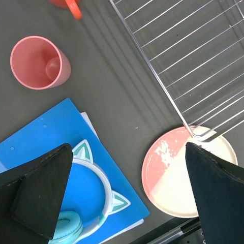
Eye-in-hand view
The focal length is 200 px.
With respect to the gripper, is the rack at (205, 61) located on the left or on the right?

right

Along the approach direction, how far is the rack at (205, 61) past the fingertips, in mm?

275

